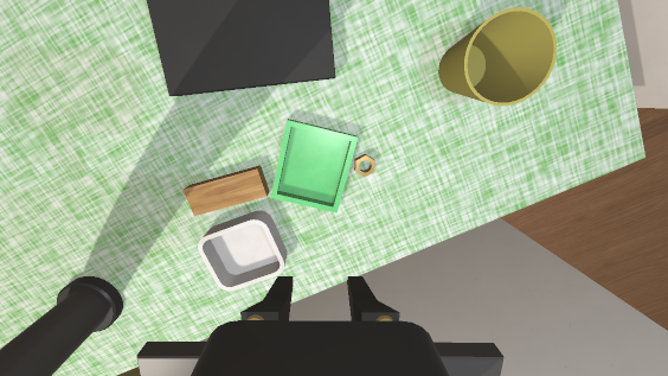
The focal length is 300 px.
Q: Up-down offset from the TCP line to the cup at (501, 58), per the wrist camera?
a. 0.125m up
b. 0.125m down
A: a
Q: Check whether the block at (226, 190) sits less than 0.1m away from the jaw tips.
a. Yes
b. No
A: b
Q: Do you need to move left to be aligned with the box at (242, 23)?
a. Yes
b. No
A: a
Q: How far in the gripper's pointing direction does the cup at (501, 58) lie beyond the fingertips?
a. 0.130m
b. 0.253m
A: b
